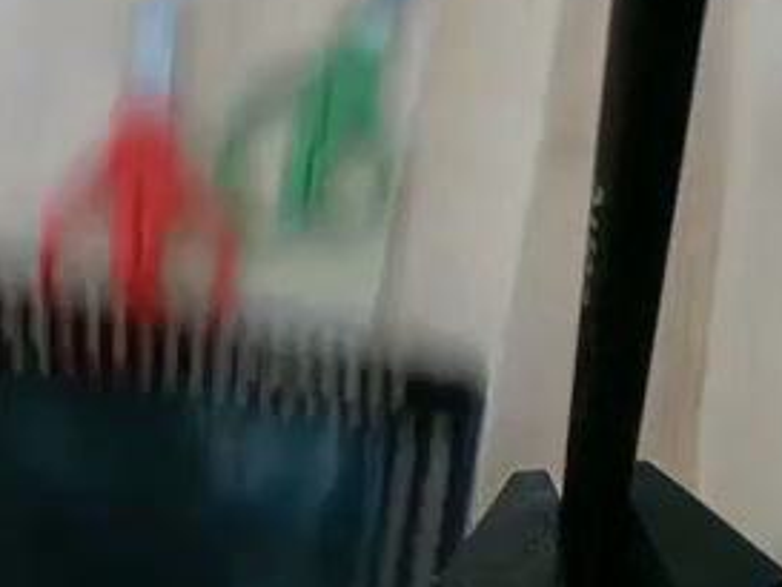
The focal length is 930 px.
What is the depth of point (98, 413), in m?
0.270
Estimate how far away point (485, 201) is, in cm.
32.4
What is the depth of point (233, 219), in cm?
29.4
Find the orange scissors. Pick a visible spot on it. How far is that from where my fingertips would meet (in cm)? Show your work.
Where the fingertips would meet: at (570, 506), depth ≈ 11.0 cm
Orange scissors: at (147, 190), depth ≈ 28.4 cm
Ahead = object depth - fingertip depth = 28.4 - 11.0 = 17.4 cm
Right of the fingertips ≈ -11.3 cm
Down from the fingertips ≈ -6.6 cm
Straight-line distance = √(ahead² + right² + down²) = √(17.4² + (-11.3)² + (-6.6)²) = 21.8 cm
